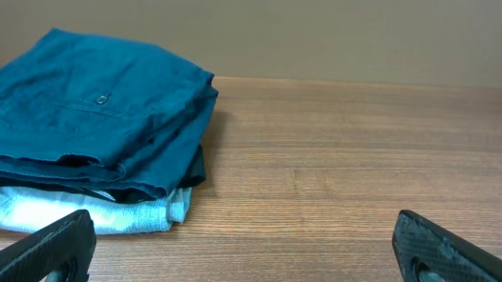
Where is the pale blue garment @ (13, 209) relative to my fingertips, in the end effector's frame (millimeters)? left by 209; down by 124; forward by 139
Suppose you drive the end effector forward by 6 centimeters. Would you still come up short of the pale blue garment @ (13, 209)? Yes
